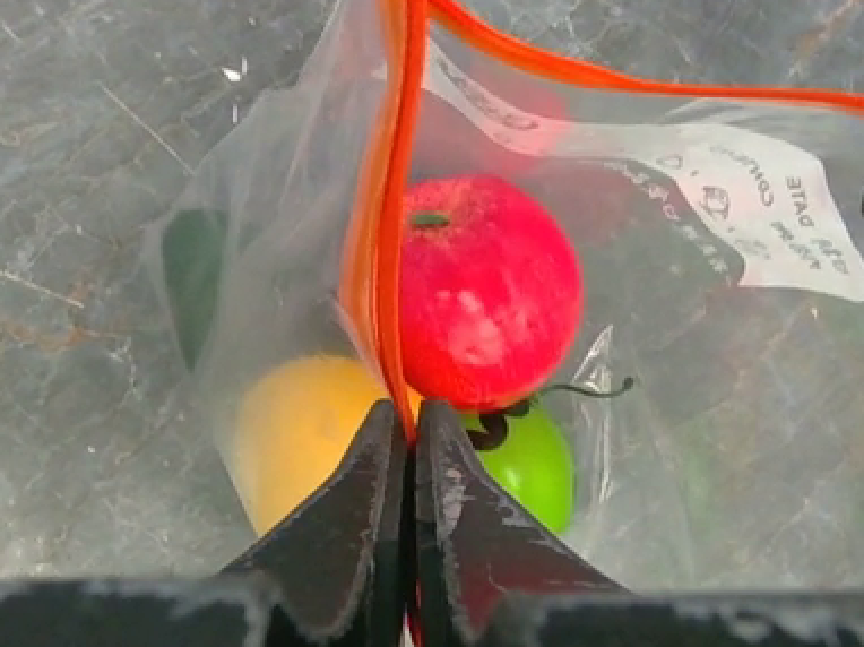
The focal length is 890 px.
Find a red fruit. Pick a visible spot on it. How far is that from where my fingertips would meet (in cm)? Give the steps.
Where the fingertips would meet: pixel (411, 418), depth ≈ 14.9 cm
Red fruit: pixel (489, 299), depth ≈ 26.9 cm
Forward = object depth − fingertip depth = 26.9 − 14.9 = 12.0 cm
Right of the fingertips ≈ 2.2 cm
Down from the fingertips ≈ -2.0 cm
Distance = √(forward² + right² + down²) = √(12.0² + 2.2² + (-2.0)²) = 12.4 cm
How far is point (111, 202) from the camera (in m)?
0.360
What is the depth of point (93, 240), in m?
0.356
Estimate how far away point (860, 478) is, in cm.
43.4
